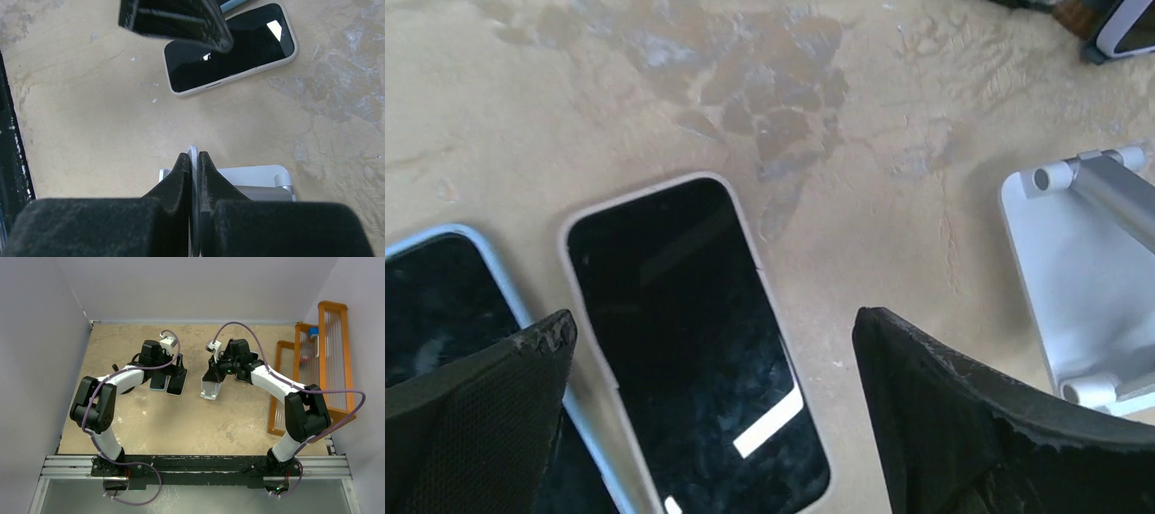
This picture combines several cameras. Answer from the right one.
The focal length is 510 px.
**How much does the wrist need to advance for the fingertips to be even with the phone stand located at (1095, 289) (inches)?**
2 in.

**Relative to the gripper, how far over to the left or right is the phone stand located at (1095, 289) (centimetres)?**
Close to 16 cm to the right.

